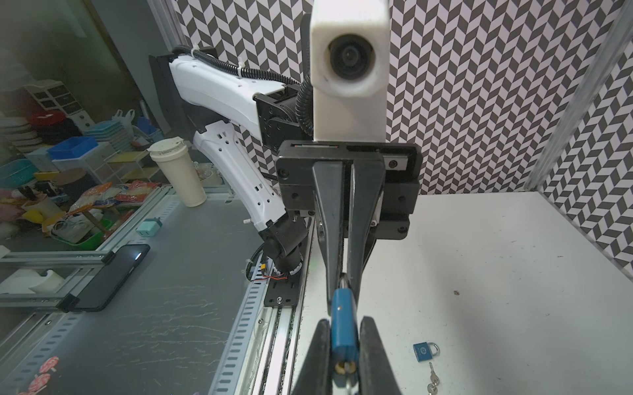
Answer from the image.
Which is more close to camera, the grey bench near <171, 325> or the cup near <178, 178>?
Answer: grey bench
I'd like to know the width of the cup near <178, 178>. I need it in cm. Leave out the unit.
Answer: 8.3
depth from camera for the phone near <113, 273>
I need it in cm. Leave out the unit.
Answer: 52.1
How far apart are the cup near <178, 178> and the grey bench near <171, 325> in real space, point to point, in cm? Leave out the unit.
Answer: 40.0
